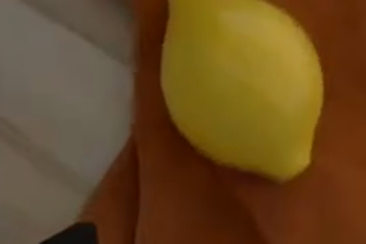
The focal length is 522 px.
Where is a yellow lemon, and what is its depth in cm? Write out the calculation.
Location: (241, 76)
Endpoints: (161, 61), (323, 96)
Size in pixels = √((323 - 161)² + (96 - 61)²) = 166 px
Physical size ≈ 4.5 cm
Distance from the camera = focal length × physical size / size in pixels = 522 × 4.5 / 166 = 14.2 cm
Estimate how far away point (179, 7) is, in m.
0.144
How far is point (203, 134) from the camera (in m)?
0.141
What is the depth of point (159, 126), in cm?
15.8
